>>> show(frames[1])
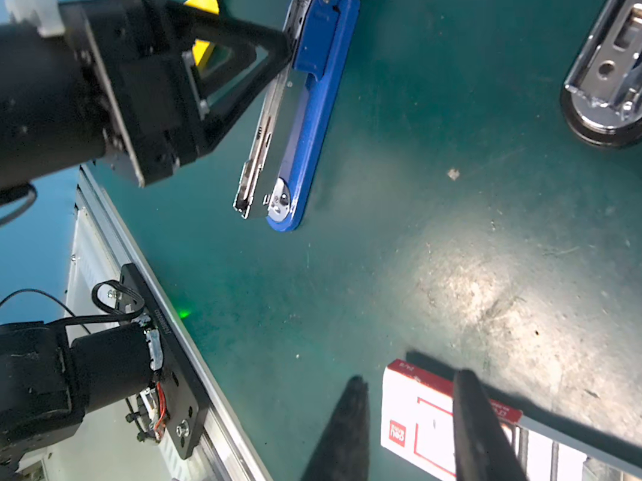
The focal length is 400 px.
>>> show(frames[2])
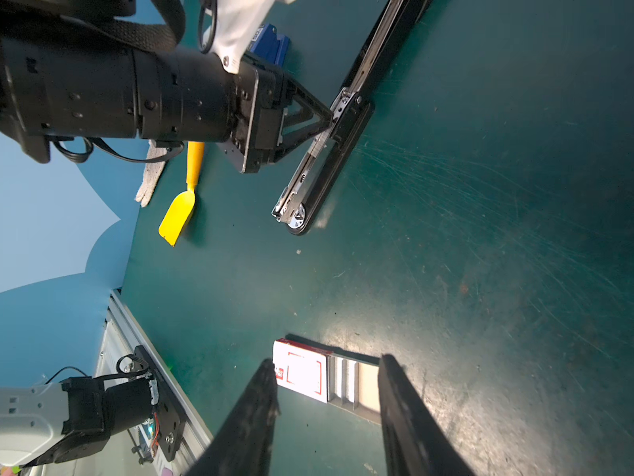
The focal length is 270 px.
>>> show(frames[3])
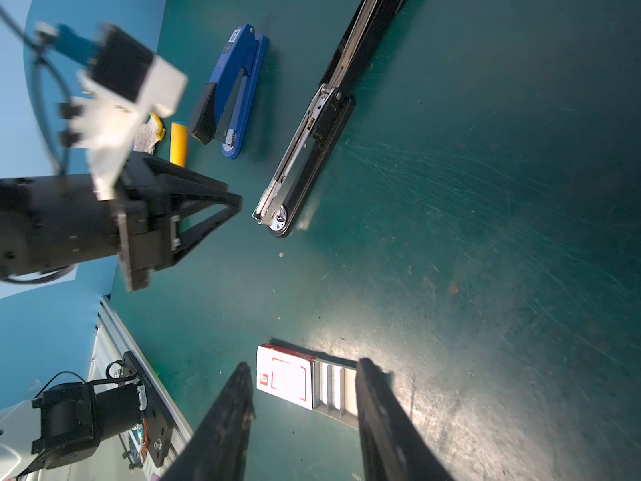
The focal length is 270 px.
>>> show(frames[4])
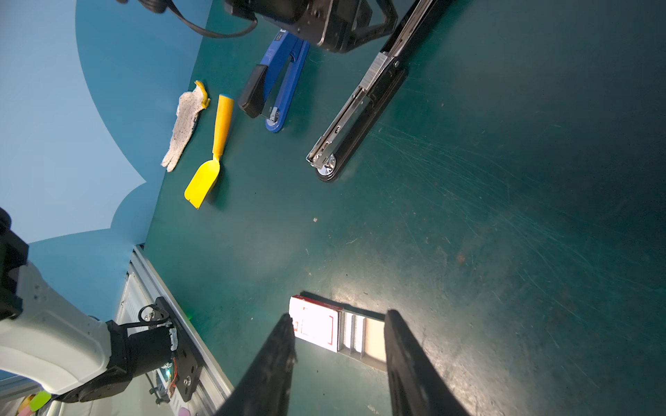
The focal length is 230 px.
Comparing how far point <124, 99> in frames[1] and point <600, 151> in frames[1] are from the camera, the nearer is point <600, 151> in frames[1].
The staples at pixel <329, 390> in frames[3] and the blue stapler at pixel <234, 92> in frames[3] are 34.7 cm apart.
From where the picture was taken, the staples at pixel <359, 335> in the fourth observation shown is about 24.1 cm away.
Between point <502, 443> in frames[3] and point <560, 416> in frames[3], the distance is 3.6 cm.
